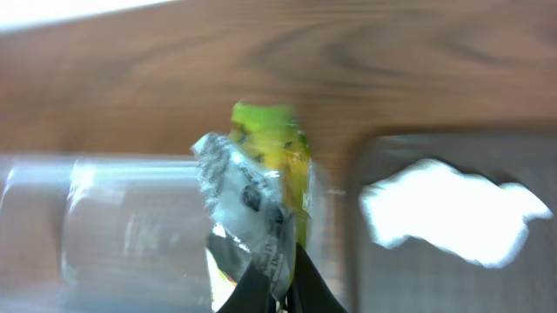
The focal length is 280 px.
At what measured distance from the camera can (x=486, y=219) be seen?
0.242m

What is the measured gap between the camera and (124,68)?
0.366 m

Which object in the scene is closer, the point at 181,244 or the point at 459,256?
the point at 459,256

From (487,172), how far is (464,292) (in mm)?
108

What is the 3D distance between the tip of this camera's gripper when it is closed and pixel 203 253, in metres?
0.224

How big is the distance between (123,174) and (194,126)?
10.4cm

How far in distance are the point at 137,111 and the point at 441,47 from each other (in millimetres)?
352

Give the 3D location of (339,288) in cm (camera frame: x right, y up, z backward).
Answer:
(5.5, -12.1, -26.0)

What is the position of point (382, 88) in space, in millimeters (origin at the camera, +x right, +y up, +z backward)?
(105, 71, -291)

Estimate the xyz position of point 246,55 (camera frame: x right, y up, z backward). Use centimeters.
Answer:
(-4.0, 12.0, -33.2)

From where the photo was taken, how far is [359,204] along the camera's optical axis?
0.267m

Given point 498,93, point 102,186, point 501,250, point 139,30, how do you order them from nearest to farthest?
point 501,250
point 498,93
point 102,186
point 139,30

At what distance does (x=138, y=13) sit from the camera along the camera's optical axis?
380 millimetres

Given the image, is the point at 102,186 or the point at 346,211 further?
the point at 102,186

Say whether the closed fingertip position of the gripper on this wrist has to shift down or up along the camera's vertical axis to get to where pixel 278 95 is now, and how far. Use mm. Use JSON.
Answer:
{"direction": "up", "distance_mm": 102}

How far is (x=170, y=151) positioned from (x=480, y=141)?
321 millimetres

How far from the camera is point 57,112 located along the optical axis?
0.375 metres

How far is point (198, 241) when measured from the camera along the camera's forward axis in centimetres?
29.7

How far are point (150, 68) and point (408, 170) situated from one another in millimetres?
327

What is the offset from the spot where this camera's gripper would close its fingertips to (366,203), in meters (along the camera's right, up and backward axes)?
(0.082, -0.010, -0.169)

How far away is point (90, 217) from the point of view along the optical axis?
13.02 inches

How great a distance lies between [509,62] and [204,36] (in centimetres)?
33.1

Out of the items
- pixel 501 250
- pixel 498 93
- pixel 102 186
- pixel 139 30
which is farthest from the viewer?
pixel 139 30

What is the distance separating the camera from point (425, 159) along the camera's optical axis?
0.879 feet

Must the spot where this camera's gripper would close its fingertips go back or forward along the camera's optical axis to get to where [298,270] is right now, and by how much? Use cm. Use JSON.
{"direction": "back", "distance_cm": 2.4}

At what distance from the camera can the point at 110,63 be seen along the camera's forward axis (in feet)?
1.225

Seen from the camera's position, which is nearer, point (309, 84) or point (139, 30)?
point (309, 84)
